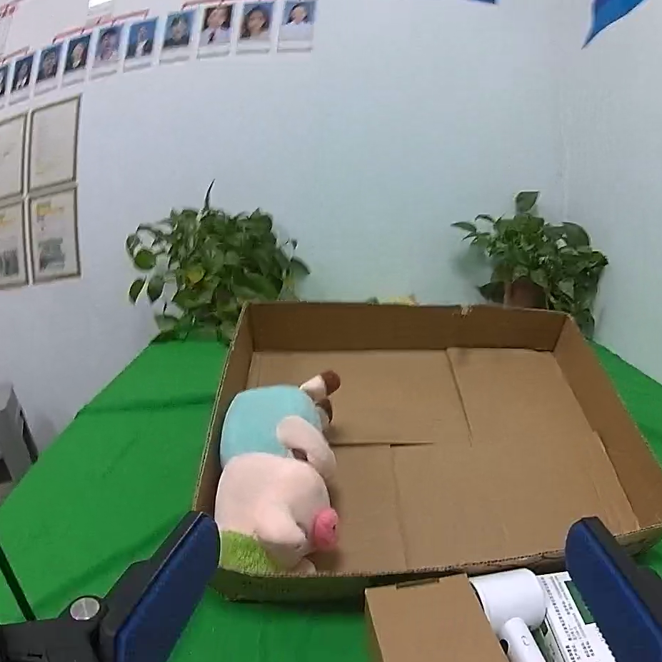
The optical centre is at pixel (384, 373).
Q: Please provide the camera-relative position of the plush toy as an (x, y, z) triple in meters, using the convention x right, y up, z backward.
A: (-0.078, -0.088, -0.284)
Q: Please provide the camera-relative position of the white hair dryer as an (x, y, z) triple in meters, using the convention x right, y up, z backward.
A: (0.090, -0.155, -0.278)
